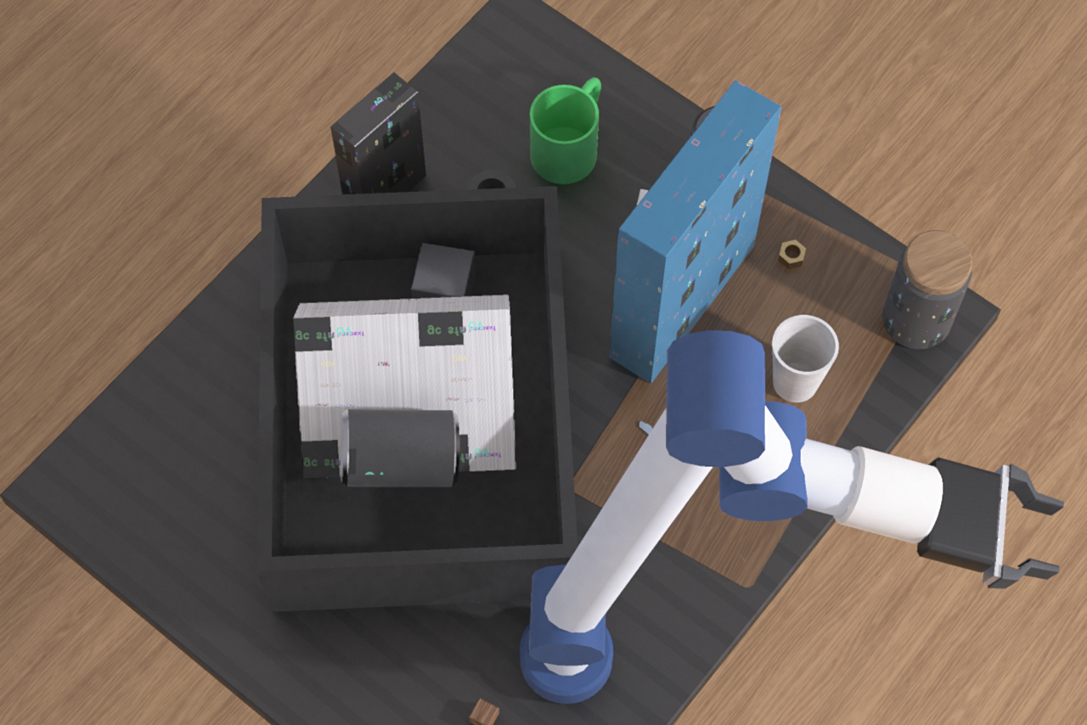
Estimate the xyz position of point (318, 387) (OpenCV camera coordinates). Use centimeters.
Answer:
(-22.0, 2.4, 200.9)

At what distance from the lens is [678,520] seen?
6.804ft

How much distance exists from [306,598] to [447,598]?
13.6 cm

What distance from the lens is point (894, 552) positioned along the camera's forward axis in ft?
9.684

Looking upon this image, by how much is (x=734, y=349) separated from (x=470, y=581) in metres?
0.631

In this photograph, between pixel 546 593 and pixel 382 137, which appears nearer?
pixel 546 593

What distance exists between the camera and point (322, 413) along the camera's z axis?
6.612 feet

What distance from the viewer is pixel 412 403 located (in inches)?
79.37

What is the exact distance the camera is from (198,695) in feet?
9.382

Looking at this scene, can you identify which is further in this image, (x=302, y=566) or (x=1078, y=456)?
(x=1078, y=456)

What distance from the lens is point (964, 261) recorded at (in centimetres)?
204.5

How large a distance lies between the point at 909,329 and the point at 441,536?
52.3cm

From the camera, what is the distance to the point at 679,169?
6.316 feet

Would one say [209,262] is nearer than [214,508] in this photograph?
No

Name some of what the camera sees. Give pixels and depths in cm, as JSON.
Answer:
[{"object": "mug", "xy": [565, 132], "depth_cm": 226.4}]

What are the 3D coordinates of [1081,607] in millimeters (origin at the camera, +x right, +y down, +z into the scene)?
(760, 346, 2917)

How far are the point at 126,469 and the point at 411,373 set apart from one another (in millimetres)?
324

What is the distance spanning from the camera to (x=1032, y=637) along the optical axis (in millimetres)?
2899
